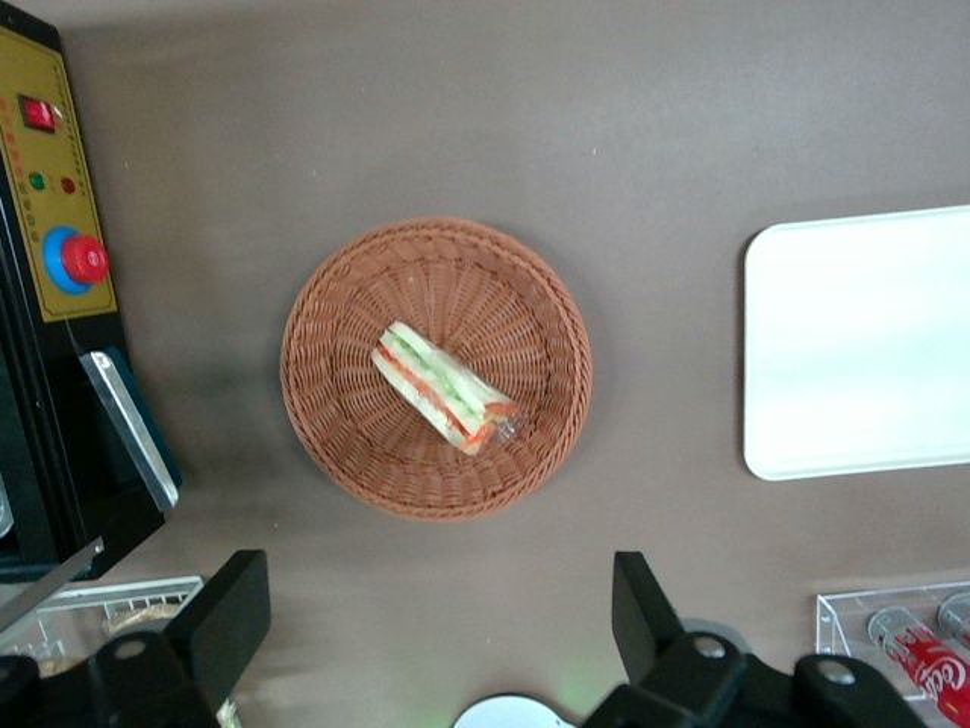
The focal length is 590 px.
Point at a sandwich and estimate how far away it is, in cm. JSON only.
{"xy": [446, 384], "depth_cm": 51.3}
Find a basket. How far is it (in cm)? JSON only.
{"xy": [349, 320], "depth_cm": 58.4}
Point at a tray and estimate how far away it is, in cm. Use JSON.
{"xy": [864, 343], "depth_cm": 59.5}
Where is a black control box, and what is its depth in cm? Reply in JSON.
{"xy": [44, 272], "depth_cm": 47.7}
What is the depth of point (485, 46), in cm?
53.4
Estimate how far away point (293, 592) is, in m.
0.680
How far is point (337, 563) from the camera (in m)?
0.670
